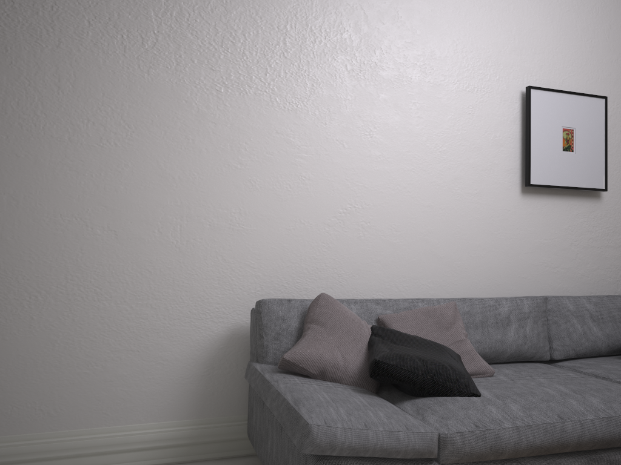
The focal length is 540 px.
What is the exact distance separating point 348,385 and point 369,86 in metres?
1.55

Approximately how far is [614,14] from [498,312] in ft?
7.03

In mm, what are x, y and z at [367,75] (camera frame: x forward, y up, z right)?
(2798, 820, 186)

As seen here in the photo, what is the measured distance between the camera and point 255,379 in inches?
83.0

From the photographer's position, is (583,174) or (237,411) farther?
(583,174)

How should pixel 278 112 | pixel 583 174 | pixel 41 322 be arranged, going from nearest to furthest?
pixel 41 322, pixel 278 112, pixel 583 174

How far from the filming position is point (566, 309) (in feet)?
9.11

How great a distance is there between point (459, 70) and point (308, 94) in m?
0.90

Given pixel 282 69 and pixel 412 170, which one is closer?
pixel 282 69

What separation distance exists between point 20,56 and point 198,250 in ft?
3.64

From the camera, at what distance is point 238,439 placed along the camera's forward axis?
8.22ft

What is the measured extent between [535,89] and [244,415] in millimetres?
2364

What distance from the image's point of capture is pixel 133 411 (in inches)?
93.9

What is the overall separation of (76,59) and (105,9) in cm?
26

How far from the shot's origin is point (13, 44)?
227 cm

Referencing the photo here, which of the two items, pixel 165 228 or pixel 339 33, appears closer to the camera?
pixel 165 228

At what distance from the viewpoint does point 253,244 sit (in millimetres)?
2581

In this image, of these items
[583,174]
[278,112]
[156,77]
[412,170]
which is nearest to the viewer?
[156,77]

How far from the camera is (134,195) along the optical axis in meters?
2.41

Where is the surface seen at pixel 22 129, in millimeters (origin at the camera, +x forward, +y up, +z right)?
(2272, 437, -1308)

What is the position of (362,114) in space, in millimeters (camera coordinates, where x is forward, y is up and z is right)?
(2783, 617, 157)

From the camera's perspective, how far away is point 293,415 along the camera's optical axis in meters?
1.59

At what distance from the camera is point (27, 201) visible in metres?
2.27
